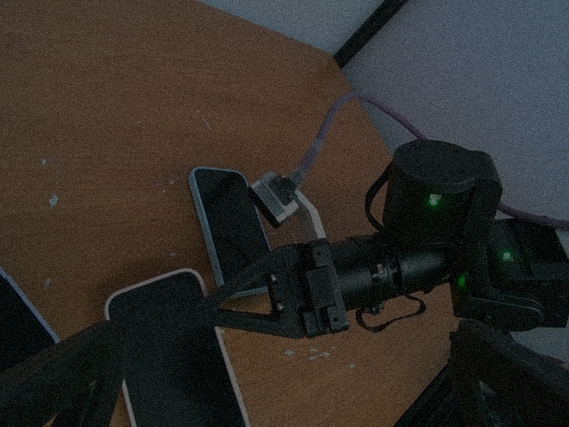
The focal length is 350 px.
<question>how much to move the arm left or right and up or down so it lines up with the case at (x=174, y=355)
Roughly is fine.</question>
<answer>89 millimeters left and 147 millimeters down</answer>
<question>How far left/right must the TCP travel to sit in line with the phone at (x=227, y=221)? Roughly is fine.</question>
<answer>63 millimeters left</answer>
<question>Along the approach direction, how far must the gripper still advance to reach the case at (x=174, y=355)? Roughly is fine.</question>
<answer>132 millimeters</answer>
